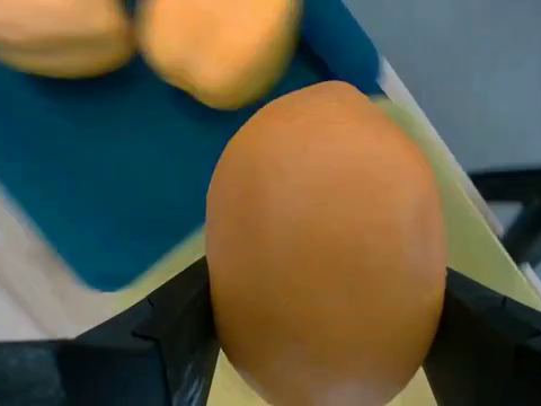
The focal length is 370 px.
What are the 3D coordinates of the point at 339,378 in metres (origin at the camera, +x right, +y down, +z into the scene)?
(0.014, 0.035, 0.072)

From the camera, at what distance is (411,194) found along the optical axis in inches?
2.82

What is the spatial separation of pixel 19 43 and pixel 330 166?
0.589 ft

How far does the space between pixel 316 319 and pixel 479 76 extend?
1361mm

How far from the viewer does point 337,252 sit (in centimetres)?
7.0

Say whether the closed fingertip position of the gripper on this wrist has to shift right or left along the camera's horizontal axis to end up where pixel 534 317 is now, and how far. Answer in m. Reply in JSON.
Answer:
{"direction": "right", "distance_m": 0.035}

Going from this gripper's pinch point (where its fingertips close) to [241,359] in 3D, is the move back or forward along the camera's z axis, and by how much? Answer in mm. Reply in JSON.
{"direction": "back", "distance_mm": 31}

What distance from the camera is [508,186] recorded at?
10.96 inches

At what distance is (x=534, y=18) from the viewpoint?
3.937 feet

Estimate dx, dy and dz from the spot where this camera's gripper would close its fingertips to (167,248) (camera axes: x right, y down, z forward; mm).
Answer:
(-80, 10, 128)

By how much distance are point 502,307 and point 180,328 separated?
0.204 ft

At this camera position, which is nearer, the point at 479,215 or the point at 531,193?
the point at 479,215

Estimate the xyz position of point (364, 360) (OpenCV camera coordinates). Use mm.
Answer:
(19, 31, 71)

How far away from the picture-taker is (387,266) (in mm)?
70

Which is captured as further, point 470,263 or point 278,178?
point 470,263

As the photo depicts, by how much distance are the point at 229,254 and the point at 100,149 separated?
0.192 m

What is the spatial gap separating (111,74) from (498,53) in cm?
134.1

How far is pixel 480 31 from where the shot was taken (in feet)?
3.847

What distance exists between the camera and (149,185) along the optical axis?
23.8 centimetres

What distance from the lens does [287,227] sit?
70 mm

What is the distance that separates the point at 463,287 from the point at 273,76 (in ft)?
0.508

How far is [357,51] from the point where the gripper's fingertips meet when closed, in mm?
139

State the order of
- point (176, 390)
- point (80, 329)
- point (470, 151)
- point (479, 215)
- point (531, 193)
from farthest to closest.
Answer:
point (470, 151), point (531, 193), point (80, 329), point (479, 215), point (176, 390)

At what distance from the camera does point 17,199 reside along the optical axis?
6.61 inches

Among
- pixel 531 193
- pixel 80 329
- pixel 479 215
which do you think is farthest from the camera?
pixel 531 193

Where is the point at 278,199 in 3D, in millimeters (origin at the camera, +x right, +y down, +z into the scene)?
(2, -1, 71)

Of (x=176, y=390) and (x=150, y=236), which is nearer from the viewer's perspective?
(x=176, y=390)
